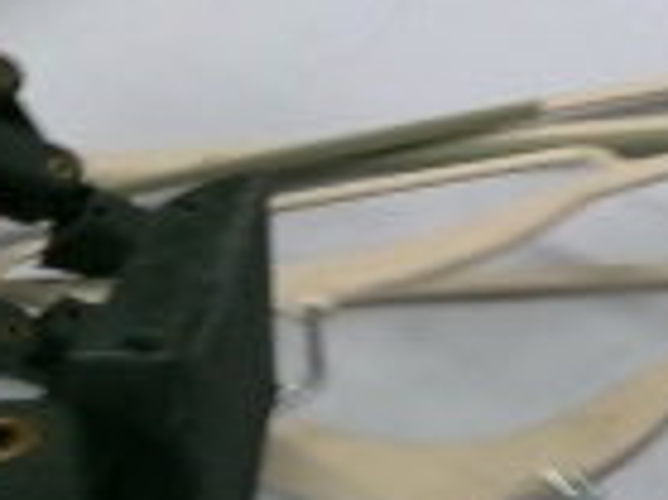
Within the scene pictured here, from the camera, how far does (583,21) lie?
35.3 cm

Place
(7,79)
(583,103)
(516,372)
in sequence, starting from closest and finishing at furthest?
(7,79) → (516,372) → (583,103)

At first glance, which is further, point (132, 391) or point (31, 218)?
point (31, 218)

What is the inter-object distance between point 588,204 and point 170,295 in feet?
0.753

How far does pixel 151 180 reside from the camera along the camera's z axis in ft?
1.071

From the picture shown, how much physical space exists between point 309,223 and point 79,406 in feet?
0.768

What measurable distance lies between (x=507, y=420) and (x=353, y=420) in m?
0.037

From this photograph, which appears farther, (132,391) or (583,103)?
(583,103)

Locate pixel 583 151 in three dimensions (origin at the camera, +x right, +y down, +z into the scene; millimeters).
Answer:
(74, -29, 304)

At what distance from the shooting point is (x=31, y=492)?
6.6 centimetres

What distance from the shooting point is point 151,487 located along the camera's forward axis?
75 millimetres

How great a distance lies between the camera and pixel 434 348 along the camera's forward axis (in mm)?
268

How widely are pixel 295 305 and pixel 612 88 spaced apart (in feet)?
0.408

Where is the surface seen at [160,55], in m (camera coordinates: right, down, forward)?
(-0.062, -0.070, 0.379)

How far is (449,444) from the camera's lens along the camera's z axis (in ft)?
0.806

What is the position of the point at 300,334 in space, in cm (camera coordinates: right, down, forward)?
(-0.8, 2.2, 27.9)

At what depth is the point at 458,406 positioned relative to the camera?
0.837 ft

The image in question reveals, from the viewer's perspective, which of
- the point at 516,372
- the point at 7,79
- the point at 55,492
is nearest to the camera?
the point at 55,492

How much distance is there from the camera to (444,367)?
26.4cm

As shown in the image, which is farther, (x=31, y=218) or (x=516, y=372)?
(x=516, y=372)

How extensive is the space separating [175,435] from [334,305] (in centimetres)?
21.0

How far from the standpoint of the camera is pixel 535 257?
283mm

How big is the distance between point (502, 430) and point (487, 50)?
0.494 feet
